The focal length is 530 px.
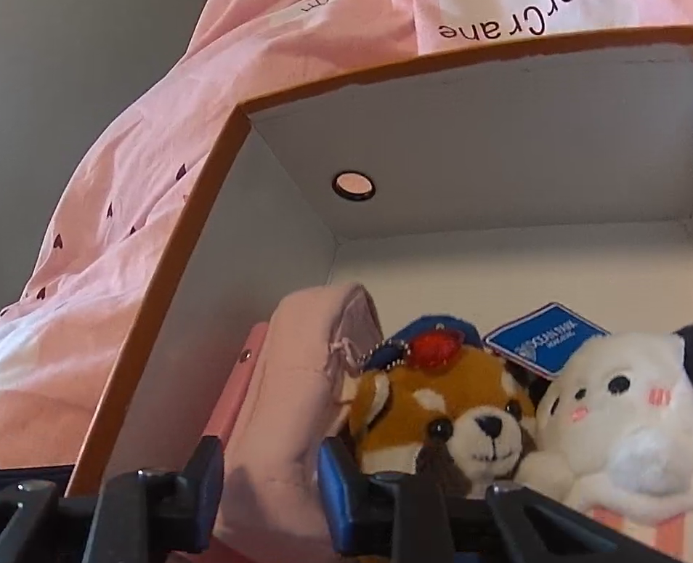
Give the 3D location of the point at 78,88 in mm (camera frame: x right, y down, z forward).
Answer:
(-750, -574, 1373)

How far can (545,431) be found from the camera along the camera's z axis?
172 millimetres

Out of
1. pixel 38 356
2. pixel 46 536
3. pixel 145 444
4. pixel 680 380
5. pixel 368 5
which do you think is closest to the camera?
pixel 46 536

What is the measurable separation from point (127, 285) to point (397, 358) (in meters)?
0.203

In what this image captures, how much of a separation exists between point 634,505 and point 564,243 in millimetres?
157

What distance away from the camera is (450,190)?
0.901 ft

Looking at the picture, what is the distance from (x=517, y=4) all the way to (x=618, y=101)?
208 millimetres

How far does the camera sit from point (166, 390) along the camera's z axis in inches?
8.01

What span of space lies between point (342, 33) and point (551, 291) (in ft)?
0.935

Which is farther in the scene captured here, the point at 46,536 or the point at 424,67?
the point at 424,67

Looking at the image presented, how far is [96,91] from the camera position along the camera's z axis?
142.0cm

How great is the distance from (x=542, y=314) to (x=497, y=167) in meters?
0.073

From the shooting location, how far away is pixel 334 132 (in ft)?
0.854

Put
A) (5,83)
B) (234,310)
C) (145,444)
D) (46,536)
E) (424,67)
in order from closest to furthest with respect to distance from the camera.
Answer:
(46,536) < (145,444) < (424,67) < (234,310) < (5,83)

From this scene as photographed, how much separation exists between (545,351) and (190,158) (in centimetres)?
32.1

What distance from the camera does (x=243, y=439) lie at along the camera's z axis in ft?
0.585

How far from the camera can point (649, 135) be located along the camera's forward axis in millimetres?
209

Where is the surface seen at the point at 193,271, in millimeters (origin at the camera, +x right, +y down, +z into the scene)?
(-63, -5, 222)

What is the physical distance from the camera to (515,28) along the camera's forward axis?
1.196 feet

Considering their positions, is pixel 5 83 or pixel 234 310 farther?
pixel 5 83

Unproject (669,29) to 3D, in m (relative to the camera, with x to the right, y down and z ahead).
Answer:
(0.126, -0.096, 0.165)

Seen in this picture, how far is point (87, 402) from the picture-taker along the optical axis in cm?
25.6
